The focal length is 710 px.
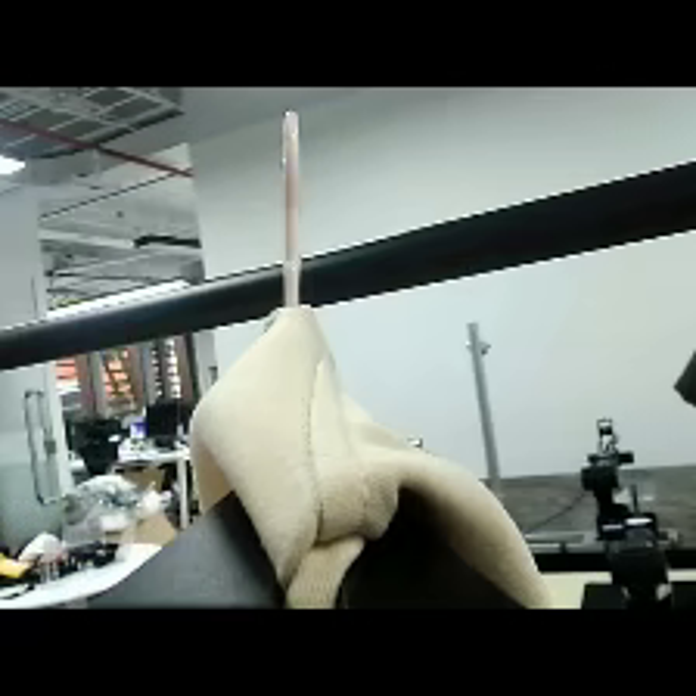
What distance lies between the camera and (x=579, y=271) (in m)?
2.326

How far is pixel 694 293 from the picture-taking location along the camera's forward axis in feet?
7.129

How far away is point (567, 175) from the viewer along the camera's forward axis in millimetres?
2450

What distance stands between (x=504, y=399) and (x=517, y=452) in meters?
0.181

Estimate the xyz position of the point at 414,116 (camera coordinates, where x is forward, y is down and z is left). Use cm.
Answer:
(270.3, -102.2, -42.7)

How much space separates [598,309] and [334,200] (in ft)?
3.607

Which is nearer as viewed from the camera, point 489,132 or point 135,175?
point 489,132

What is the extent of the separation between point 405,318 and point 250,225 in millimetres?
856

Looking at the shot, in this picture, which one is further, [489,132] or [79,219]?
[79,219]

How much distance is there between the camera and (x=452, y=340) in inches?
97.71

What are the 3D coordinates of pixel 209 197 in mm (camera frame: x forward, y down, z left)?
(3084, -817, 401)

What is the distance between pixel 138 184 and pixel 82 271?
0.663 meters

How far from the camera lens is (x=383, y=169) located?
9.014 ft

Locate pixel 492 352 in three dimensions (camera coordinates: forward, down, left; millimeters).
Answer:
(2425, -113, -647)

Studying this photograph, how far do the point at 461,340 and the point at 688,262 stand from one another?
721 mm

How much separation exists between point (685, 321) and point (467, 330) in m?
0.659

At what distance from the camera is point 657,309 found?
2.224 meters

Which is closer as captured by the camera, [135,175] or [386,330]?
[386,330]

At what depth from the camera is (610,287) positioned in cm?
228.6

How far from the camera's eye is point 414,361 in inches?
99.59

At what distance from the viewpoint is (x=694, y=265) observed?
7.119ft
